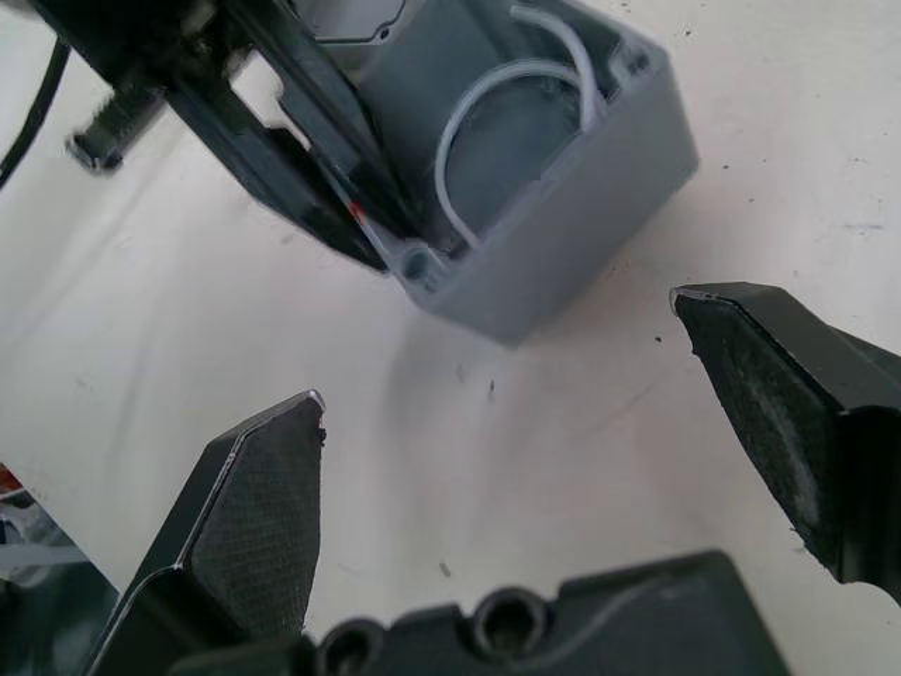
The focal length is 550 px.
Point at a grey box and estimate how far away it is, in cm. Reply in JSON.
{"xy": [552, 196], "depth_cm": 11.3}
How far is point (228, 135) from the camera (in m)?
0.14
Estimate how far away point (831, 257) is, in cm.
13.4
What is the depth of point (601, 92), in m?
0.12
